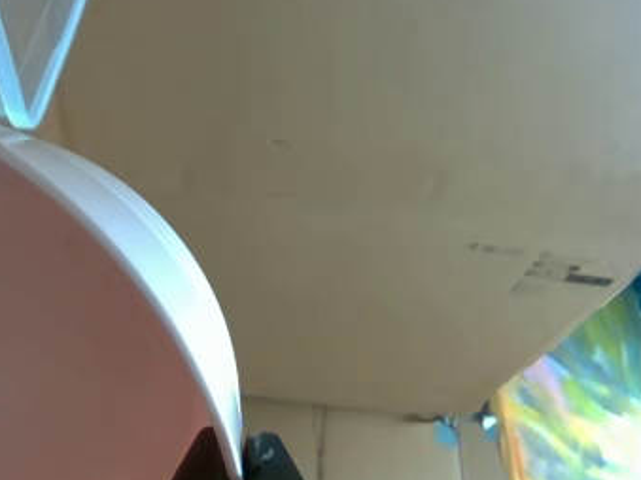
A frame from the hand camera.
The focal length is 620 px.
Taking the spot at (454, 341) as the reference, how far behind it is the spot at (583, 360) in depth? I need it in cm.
54.6 centimeters

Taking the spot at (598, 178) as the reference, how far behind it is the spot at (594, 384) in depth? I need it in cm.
85.6 centimeters

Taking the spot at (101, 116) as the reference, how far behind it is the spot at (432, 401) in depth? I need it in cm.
64.9 centimeters

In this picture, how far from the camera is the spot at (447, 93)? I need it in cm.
63.7 centimeters

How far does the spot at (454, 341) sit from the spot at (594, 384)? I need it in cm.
70.4 centimeters

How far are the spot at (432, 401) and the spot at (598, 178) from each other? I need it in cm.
70.1 centimeters

